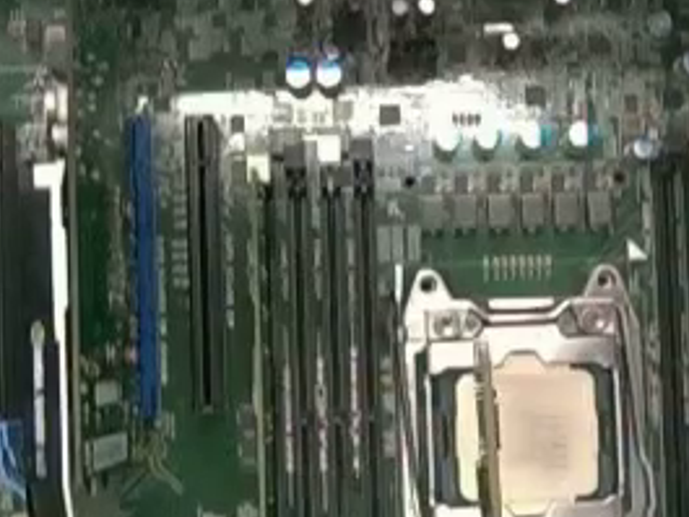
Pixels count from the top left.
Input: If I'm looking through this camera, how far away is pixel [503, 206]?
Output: Around 31.5cm
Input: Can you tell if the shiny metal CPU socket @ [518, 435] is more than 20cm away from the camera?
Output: Yes
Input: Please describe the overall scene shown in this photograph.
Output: The photograph shows a green computer motherboard viewed from above, densely populated with electronic components. Several long slots run vertically across the board, and a processor in a metal frame occupies the lower right. Bright light reflects off the components near the top.
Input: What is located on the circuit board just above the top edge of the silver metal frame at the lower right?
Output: A short row of thin metal pins is located just above the frame.
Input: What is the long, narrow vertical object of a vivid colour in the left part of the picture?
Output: It is a blue slot mounted on the circuit board.
